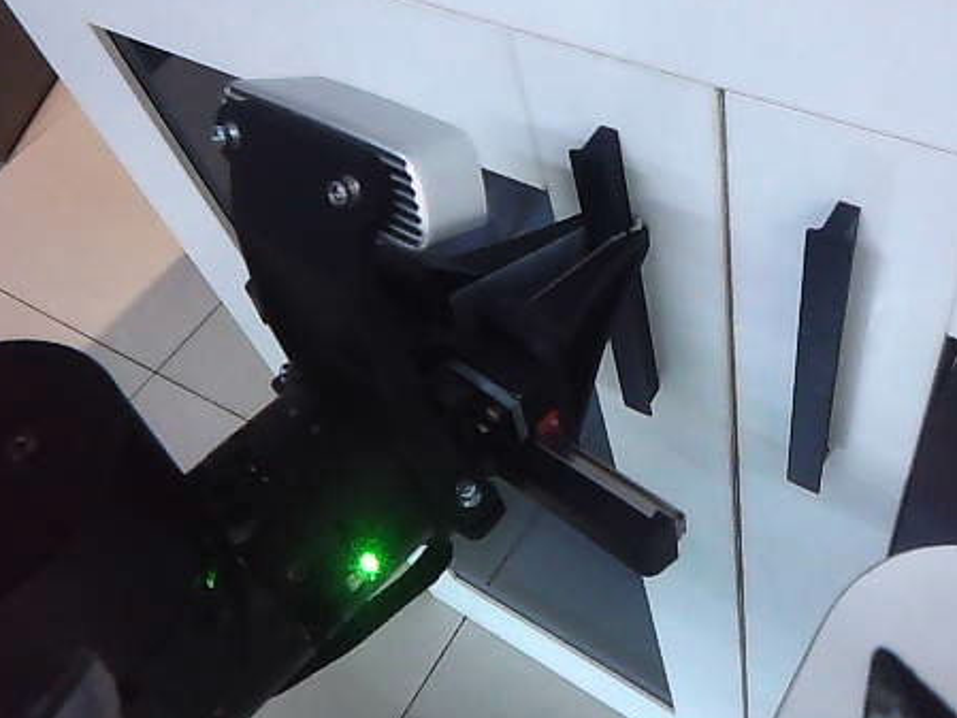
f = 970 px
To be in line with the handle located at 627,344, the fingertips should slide 26 mm right.
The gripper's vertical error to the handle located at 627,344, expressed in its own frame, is 128 mm down.
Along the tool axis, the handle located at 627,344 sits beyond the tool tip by 244 mm.
